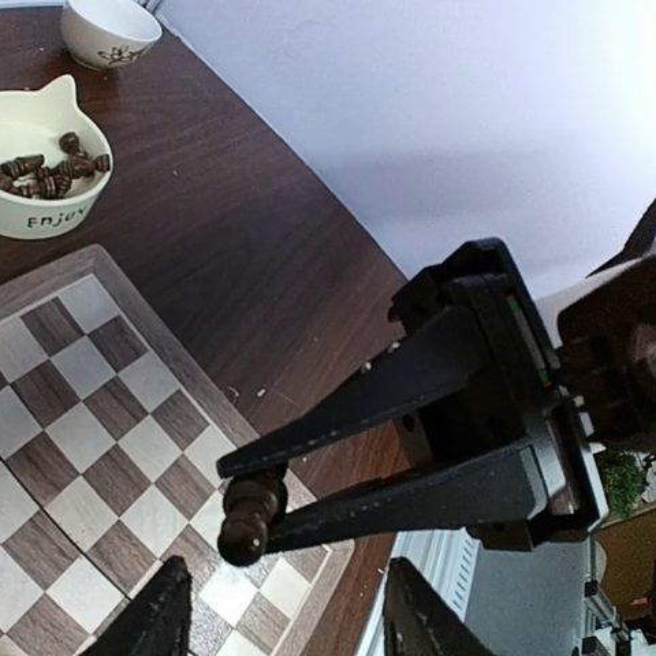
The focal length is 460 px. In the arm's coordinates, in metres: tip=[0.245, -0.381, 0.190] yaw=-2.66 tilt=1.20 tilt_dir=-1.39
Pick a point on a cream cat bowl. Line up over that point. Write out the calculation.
Cream cat bowl: pixel (0, 126)
Where the gripper would land: (96, 602)
Error right in the image ≈ -0.174 m
Error up in the image ≈ 0.297 m
Image right, in the arm's axes = (cos(yaw), sin(yaw)) = (cos(-2.66), sin(-2.66)) = (-0.886, -0.463)
Image up, in the arm's axes = (-sin(yaw), cos(yaw)) = (0.463, -0.886)
Move = error right × image right + error up × image up = -0.174 × (-0.886, -0.463) + 0.297 × (0.463, -0.886) = (0.292, -0.183) m
Target = tip + move = (0.245, -0.381) + (0.292, -0.183) = (0.537, -0.564) m
Distance to move = √(0.292² + (-0.183)²) = 0.345 m
Already lined up (within 0.02 m)? 0.345 ≥ 0.02, so no
